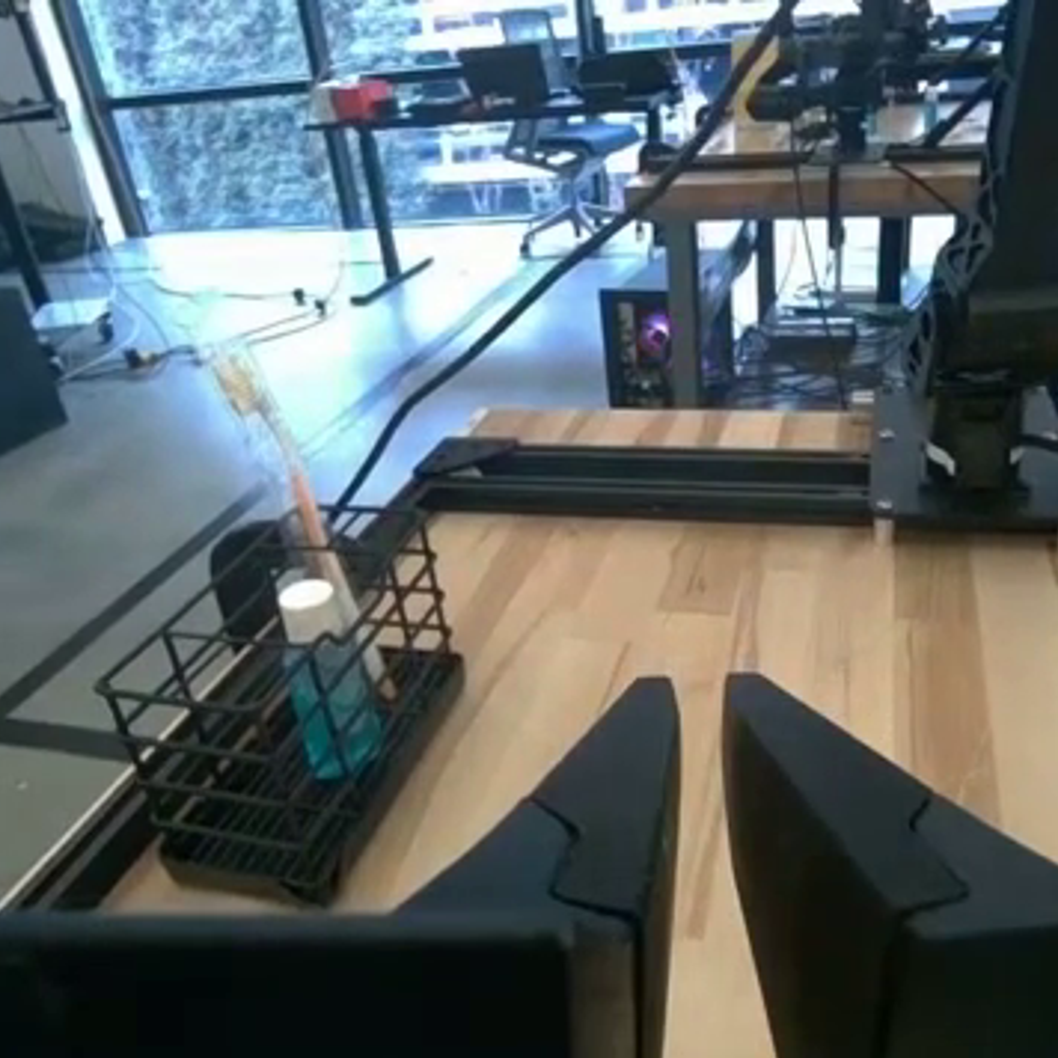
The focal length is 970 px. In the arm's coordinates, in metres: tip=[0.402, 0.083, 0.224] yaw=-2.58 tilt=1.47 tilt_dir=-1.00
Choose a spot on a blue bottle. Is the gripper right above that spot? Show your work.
Blue bottle: at (331, 696)
Spot straight below the gripper: below the image
Offset right in the image ≈ -0.144 m
Offset up in the image ≈ 0.236 m
Image right, in the arm's axes = (cos(yaw), sin(yaw)) = (cos(-2.58), sin(-2.58)) = (-0.846, -0.533)
Image up, in the arm's axes = (-sin(yaw), cos(yaw)) = (0.533, -0.846)
Move = offset right · image right + offset up · image up = -0.144 · (-0.846, -0.533) + 0.236 · (0.533, -0.846) = (0.248, -0.123) m
New position = tip + move = (0.402, 0.083) + (0.248, -0.123) = (0.650, -0.040) m
Length of the move = √(0.248² + (-0.123)²) = 0.277 m
Lined up (within 0.02 m)? 0.277 ≥ 0.02, so no
